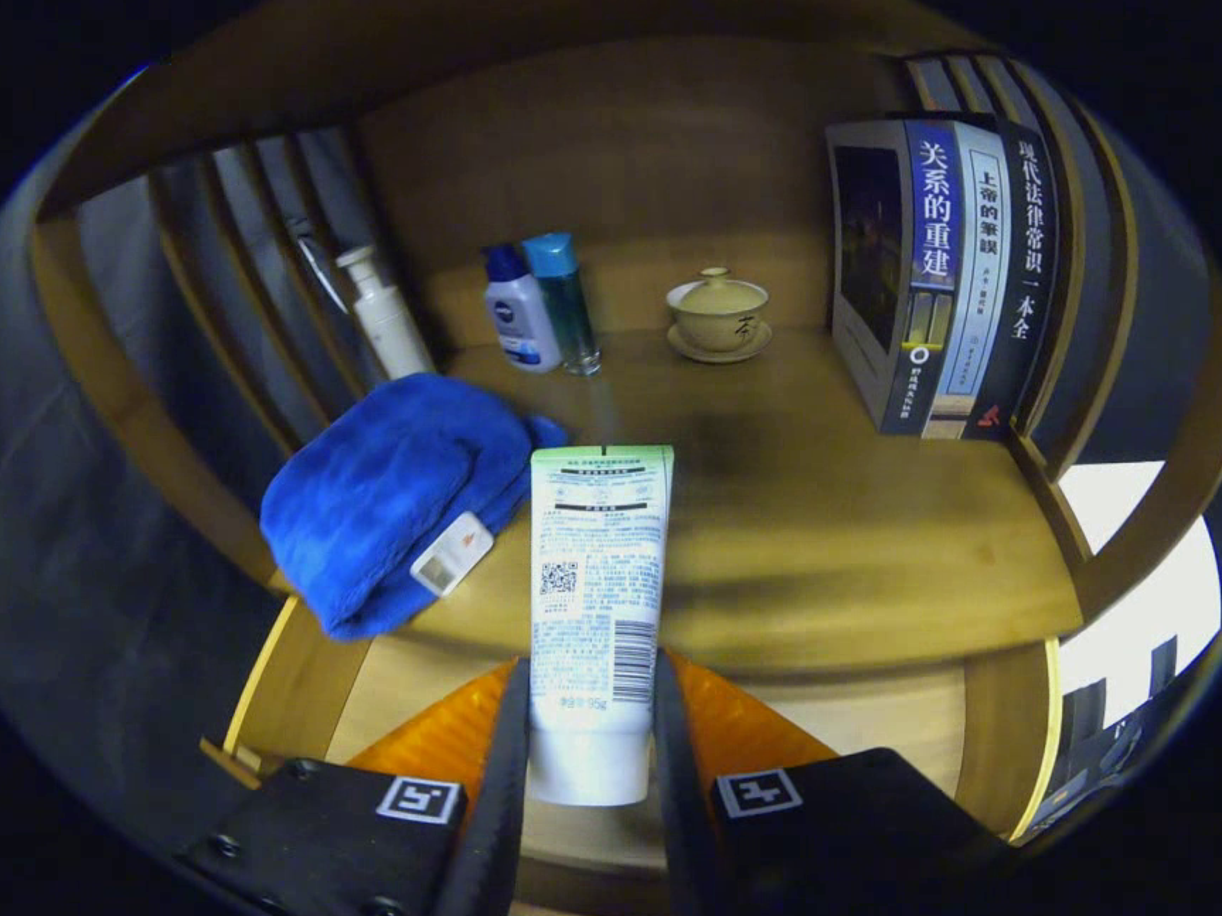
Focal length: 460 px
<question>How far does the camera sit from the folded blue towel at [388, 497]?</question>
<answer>The folded blue towel at [388, 497] sits about 0.228 m away.</answer>
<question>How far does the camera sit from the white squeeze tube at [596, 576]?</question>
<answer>The white squeeze tube at [596, 576] sits about 0.121 m away.</answer>
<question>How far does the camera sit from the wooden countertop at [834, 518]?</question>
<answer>The wooden countertop at [834, 518] sits about 0.239 m away.</answer>
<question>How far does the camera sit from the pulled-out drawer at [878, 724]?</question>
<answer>The pulled-out drawer at [878, 724] sits about 0.240 m away.</answer>
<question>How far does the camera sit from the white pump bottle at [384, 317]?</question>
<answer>The white pump bottle at [384, 317] sits about 0.361 m away.</answer>
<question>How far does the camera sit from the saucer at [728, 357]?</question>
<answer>The saucer at [728, 357] sits about 0.360 m away.</answer>
